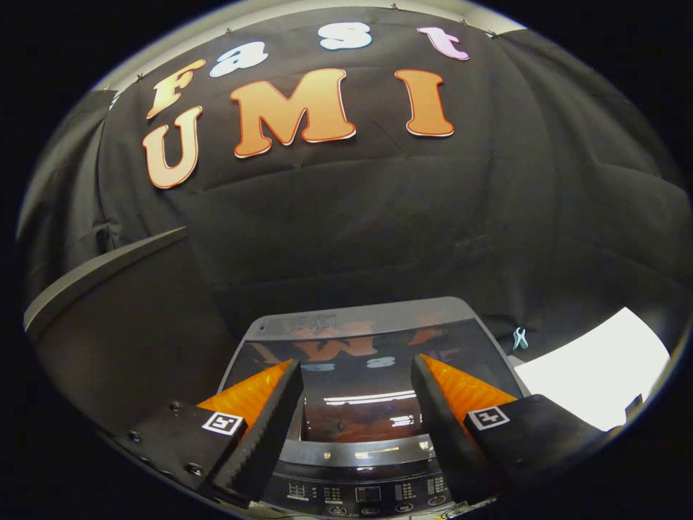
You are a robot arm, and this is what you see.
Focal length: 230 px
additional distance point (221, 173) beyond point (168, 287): 387 millimetres
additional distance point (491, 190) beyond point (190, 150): 114 millimetres
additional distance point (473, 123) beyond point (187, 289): 312 millimetres
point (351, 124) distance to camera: 581 millimetres
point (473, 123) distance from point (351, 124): 433 millimetres
